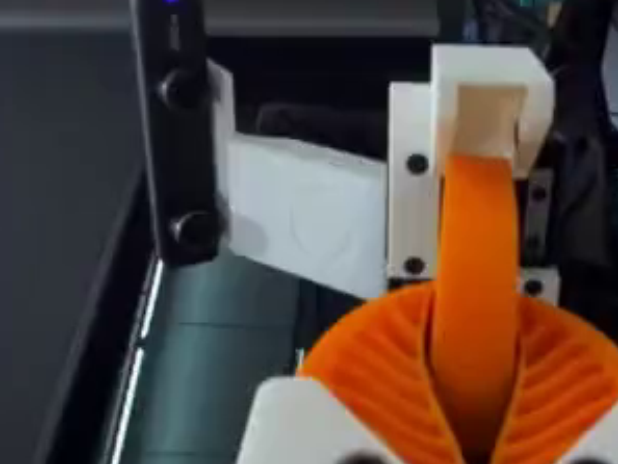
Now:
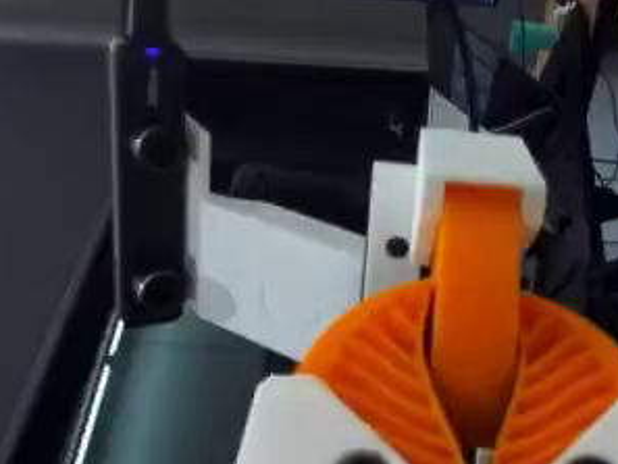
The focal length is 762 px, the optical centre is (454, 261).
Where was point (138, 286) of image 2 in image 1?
[174, 226]
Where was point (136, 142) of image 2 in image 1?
[162, 87]
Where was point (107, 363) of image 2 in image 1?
[139, 346]
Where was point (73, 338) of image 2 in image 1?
[107, 320]
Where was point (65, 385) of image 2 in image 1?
[101, 365]
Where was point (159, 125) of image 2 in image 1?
[183, 69]
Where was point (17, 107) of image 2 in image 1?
[35, 95]
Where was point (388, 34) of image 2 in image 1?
[396, 0]
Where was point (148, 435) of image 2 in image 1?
[185, 410]
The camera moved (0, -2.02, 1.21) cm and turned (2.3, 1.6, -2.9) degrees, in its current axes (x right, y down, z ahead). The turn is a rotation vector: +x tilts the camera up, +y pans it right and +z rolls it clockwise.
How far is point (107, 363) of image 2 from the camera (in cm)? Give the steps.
In image 1: (139, 346)
Lens distortion: small
Without the rotation = (139, 346) rotated by (-2.3, -1.6, 2.9) degrees = (107, 361)
Disparity in y = 361 − 363 = -2 px, too small to triangulate
Depth by eye ≈ 296.1 cm
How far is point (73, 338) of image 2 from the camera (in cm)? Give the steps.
In image 1: (107, 320)
Lens distortion: small
Without the rotation = (107, 320) rotated by (-2.3, -1.6, 2.9) degrees = (76, 333)
Disparity in y = 333 − 338 = -5 px, too small to triangulate
Depth by eye ≈ 281.8 cm
